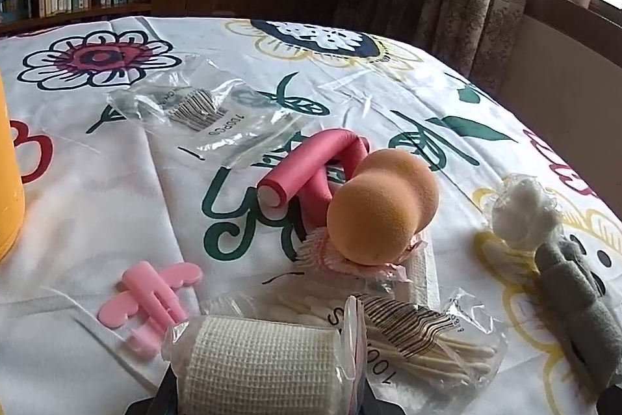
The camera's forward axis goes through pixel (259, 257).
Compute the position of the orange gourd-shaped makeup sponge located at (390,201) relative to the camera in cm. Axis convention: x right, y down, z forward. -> (4.5, -2.1, 13.5)
